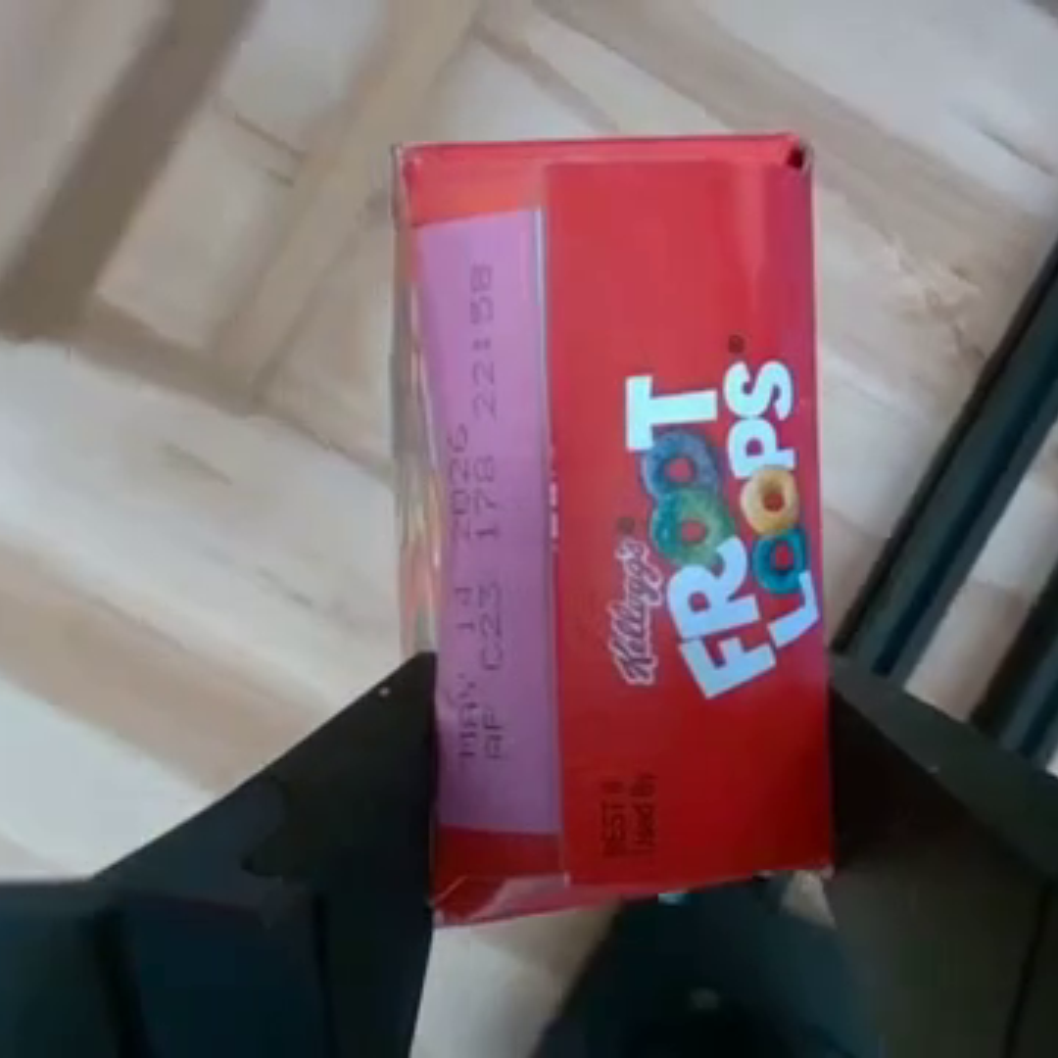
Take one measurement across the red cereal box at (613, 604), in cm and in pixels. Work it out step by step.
Actual size: about 6.6 cm
Edges: (596, 142), (624, 894)
Size in the image = sqrt((624 - 596)^2 + (894 - 142)^2) = 753 px
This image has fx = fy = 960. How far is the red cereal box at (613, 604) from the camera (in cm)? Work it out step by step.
Distance from the camera = focal length * actual size / size in the image = 960 * 6.6 / 753 = 8.4 cm
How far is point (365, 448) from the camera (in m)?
0.267
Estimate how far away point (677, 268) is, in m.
0.084
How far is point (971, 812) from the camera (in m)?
0.068
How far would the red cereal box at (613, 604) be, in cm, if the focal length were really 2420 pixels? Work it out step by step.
Distance from the camera = focal length * actual size / size in the image = 2420 * 6.6 / 753 = 21.2 cm
